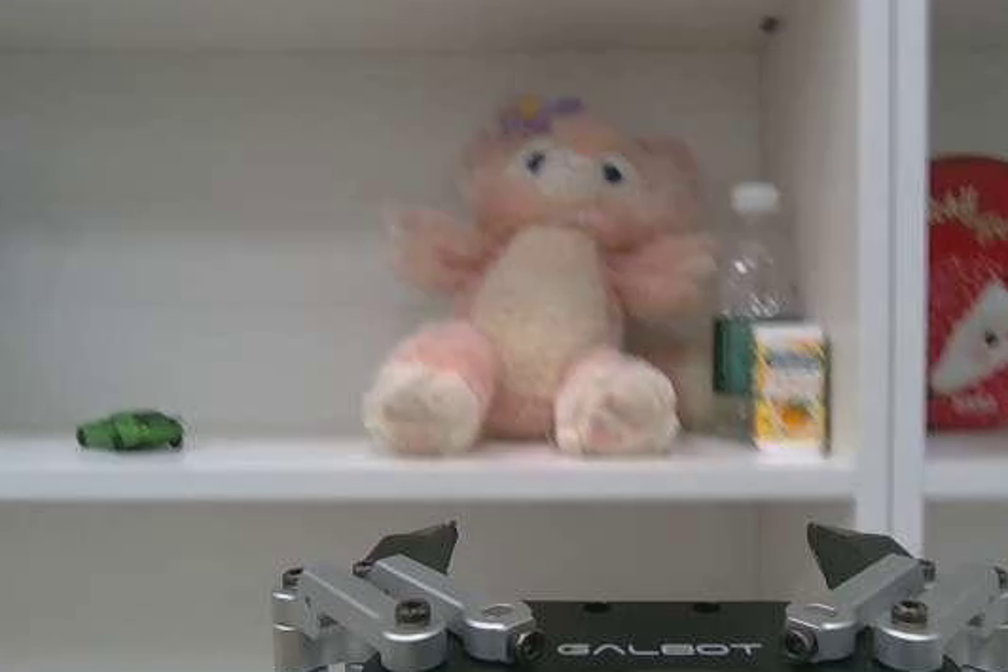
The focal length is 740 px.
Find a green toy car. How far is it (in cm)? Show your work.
Pixel: (129, 432)
Edges: (76, 431), (184, 431)
Apparent span = 184 − 76 = 108 px
Physical span ≈ 7.2 cm
Distance from the camera = focal length × physical span ÷ apparent span = 740 × 7.2 ÷ 108 = 49.3 cm
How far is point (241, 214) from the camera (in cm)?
64.0
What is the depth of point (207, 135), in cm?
63.7
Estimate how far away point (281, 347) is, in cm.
64.3
